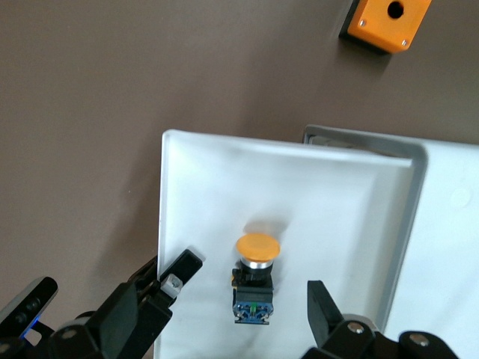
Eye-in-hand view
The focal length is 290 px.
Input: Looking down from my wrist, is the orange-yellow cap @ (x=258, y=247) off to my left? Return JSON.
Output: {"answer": false}
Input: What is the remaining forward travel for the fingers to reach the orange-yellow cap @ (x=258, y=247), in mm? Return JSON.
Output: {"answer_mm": 71}
